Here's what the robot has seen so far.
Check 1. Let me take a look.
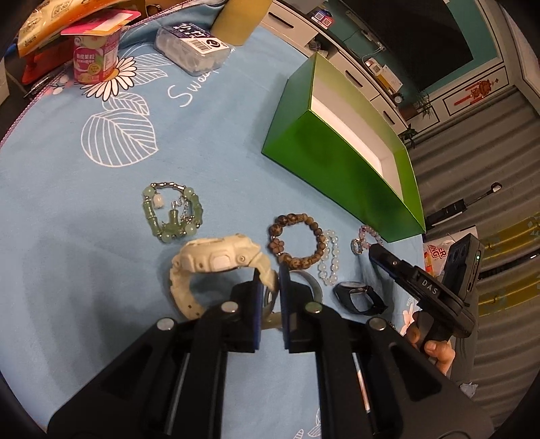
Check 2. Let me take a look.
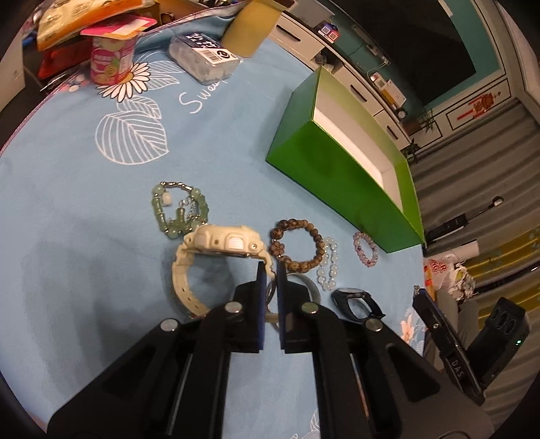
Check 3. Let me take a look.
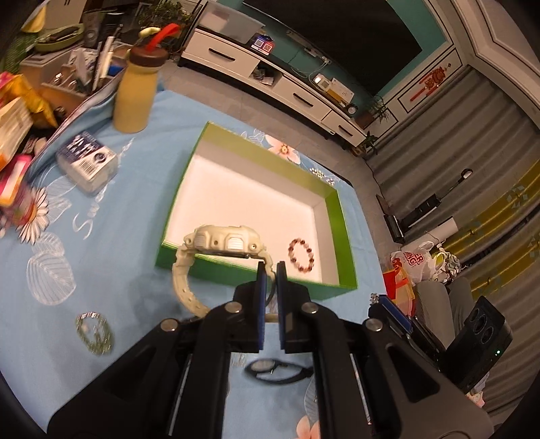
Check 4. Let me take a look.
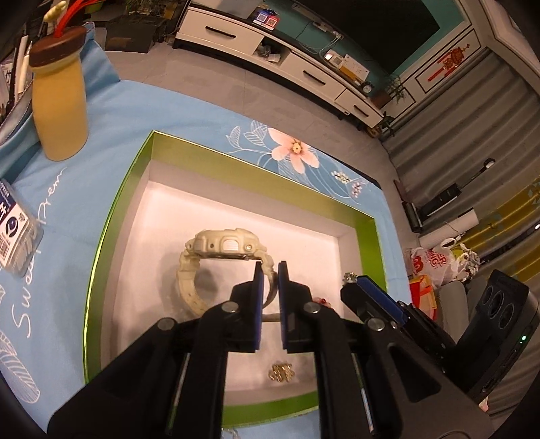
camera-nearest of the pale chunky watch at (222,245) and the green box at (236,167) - The pale chunky watch
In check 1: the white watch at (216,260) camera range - 8.3 centimeters
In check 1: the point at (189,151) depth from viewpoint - 16.0 centimeters
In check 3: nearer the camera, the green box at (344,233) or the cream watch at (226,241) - The cream watch
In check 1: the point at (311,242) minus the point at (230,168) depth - 2.9 centimeters
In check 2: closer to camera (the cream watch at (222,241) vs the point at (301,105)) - The cream watch at (222,241)
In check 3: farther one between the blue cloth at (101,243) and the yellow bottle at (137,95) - The yellow bottle
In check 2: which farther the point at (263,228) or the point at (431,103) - The point at (431,103)
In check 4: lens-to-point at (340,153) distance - 148.9 centimeters
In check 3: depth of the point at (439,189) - 168.7 centimeters
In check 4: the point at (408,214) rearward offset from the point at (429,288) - 105.5 centimeters
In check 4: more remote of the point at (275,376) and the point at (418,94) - The point at (418,94)
